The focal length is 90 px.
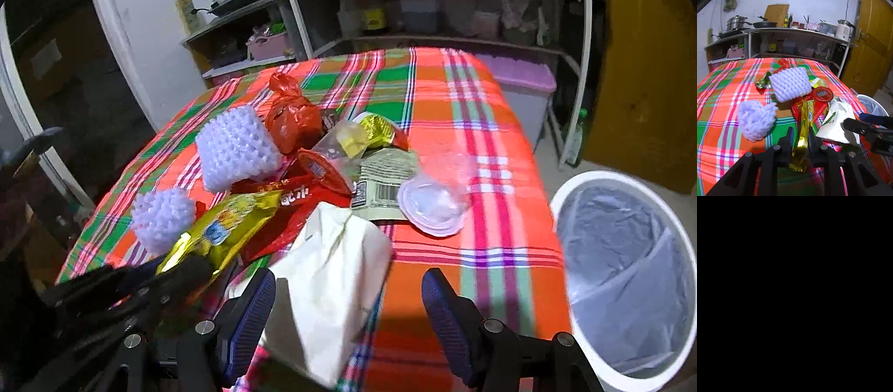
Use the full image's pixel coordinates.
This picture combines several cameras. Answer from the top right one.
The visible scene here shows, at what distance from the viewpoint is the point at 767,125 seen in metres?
0.115

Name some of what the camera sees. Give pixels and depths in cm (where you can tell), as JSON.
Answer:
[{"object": "plaid tablecloth", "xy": [719, 93]}, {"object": "yellow door", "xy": [875, 45]}, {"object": "gold snack wrapper", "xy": [806, 130], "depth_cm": 11.2}, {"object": "red round lid", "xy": [822, 93], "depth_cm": 19.1}]

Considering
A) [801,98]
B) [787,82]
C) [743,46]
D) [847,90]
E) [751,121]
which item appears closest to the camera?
[751,121]

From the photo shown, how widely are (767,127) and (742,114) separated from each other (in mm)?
38

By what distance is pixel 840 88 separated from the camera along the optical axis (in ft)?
0.927

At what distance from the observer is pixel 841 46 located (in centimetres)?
106.6

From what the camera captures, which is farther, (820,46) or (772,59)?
(820,46)

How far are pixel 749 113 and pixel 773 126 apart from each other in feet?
0.177

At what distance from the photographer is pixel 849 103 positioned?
0.714 feet

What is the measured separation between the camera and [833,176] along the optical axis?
37mm

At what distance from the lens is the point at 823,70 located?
39.7 centimetres

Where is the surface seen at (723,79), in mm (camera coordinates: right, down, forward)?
(-261, -74, 258)

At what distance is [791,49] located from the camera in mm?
1052

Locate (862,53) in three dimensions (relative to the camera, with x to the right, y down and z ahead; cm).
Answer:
(82.6, -57.6, 82.6)

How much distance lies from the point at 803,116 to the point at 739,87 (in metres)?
0.198

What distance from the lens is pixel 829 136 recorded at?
0.122 metres

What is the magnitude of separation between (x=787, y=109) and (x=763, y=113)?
67 mm

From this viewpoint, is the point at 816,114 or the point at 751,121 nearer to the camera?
the point at 751,121
